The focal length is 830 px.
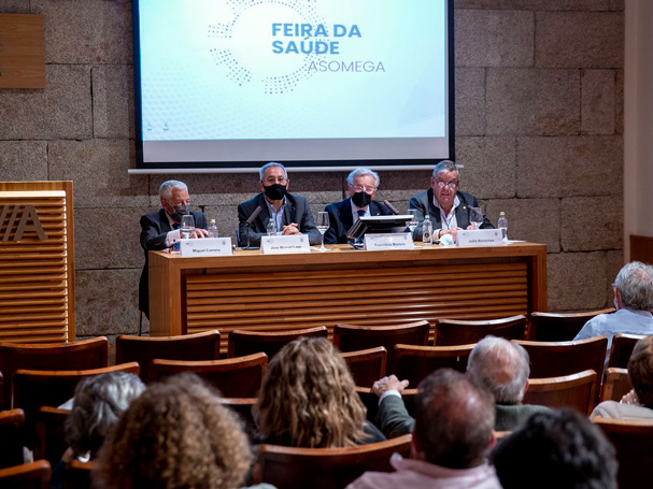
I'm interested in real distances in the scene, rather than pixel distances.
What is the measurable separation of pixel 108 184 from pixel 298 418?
4638 millimetres

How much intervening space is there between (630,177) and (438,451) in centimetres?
621

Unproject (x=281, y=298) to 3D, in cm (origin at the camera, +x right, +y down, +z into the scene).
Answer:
(-25, 30, 466)

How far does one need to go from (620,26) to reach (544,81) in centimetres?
86

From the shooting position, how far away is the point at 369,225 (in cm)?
476

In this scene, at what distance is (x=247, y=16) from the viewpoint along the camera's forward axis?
635cm

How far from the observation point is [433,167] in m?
6.77

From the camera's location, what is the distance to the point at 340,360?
2.16m

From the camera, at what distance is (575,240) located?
23.7 feet

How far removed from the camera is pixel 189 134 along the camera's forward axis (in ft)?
20.8

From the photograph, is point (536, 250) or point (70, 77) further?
point (70, 77)

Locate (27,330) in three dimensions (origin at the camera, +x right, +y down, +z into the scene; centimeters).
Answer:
(-168, 48, 466)

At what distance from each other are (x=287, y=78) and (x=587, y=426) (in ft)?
17.5

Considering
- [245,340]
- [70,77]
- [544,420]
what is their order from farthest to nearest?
1. [70,77]
2. [245,340]
3. [544,420]

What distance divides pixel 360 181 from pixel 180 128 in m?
1.53

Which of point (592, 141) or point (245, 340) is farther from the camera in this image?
point (592, 141)

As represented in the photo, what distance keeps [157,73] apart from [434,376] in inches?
193

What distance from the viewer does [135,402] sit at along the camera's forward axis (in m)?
1.55

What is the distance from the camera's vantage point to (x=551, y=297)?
718 centimetres

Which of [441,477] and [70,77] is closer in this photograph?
[441,477]

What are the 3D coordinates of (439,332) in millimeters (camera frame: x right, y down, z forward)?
(531, 415, 3901)

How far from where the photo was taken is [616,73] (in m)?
7.22

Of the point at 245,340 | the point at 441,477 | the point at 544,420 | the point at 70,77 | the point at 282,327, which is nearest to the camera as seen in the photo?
the point at 544,420
